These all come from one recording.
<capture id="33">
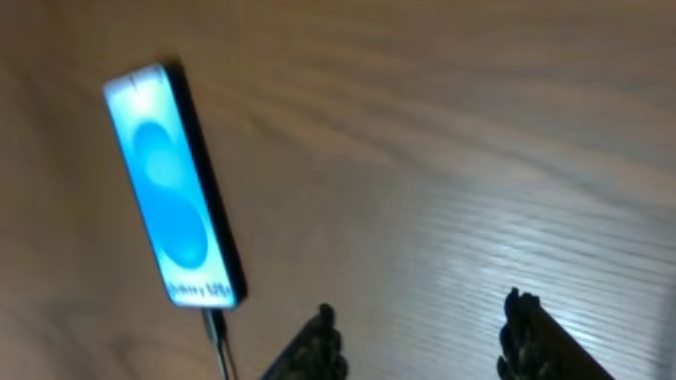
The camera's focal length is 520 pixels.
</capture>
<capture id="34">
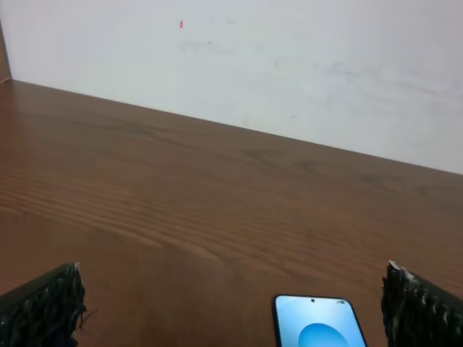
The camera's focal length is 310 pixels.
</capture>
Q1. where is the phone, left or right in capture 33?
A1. left

